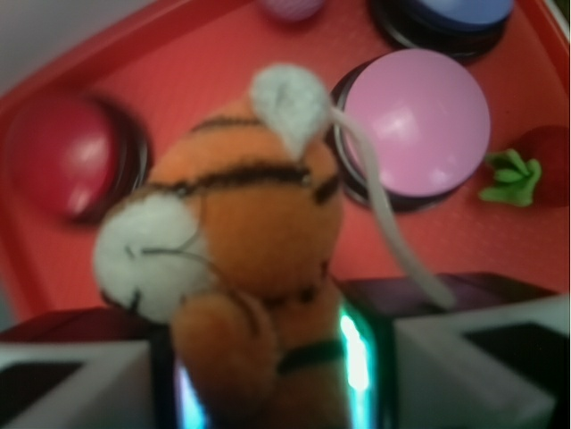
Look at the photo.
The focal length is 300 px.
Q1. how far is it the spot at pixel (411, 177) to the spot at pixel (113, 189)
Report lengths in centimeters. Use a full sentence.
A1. Between the spot at pixel (411, 177) and the spot at pixel (113, 189), the distance is 16.1 cm.

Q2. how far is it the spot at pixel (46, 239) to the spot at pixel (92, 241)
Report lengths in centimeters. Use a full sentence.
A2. Between the spot at pixel (46, 239) and the spot at pixel (92, 241), the distance is 3.6 cm.

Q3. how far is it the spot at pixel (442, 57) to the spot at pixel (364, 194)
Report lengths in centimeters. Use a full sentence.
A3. Between the spot at pixel (442, 57) and the spot at pixel (364, 194), the distance is 7.6 cm.

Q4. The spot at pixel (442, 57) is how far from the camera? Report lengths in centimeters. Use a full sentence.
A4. The camera depth at the spot at pixel (442, 57) is 13.4 cm.

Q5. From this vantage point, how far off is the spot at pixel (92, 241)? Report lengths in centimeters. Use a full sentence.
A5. The spot at pixel (92, 241) lies at roughly 19.1 cm from the camera.

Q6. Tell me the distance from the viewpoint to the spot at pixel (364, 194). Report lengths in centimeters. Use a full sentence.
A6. The camera is separated from the spot at pixel (364, 194) by 15.9 cm.

